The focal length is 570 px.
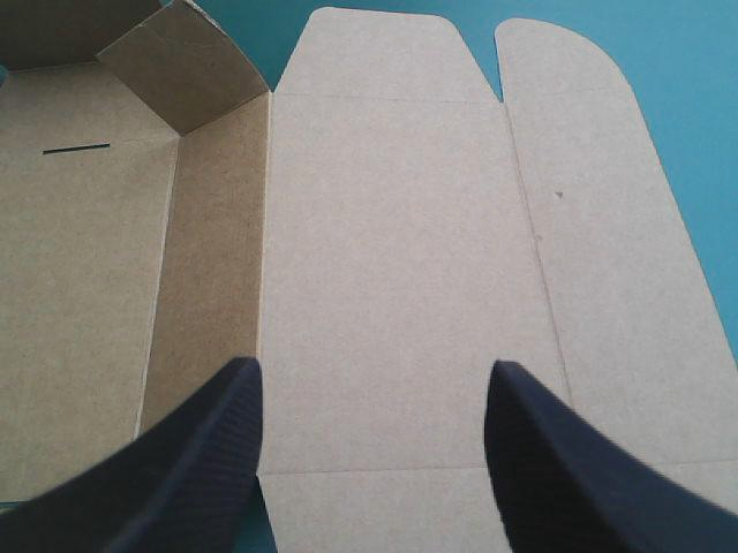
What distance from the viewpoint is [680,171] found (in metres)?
0.409

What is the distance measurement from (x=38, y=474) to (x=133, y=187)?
21.5 centimetres

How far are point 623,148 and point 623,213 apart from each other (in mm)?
58

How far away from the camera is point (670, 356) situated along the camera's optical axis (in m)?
0.347

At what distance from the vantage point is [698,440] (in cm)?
32.3

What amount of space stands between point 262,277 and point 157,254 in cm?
11.2

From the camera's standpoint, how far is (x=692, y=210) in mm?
394

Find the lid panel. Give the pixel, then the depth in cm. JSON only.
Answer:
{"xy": [392, 230], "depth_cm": 38.9}

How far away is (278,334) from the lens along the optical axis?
0.341 metres

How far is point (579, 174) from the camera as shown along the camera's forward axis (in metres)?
0.415

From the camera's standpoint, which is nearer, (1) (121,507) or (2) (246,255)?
(1) (121,507)

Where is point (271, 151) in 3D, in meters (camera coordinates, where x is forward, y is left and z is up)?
(0.407, 0.069, 0.071)

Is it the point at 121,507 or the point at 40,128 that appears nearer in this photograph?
the point at 121,507

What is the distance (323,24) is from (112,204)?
224 millimetres

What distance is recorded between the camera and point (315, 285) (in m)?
0.360

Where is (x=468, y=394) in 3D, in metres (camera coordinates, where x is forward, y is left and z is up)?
(0.339, -0.060, -0.086)

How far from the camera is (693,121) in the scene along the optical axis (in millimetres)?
429

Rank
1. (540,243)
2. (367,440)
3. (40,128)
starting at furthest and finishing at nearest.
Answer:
(40,128) → (540,243) → (367,440)
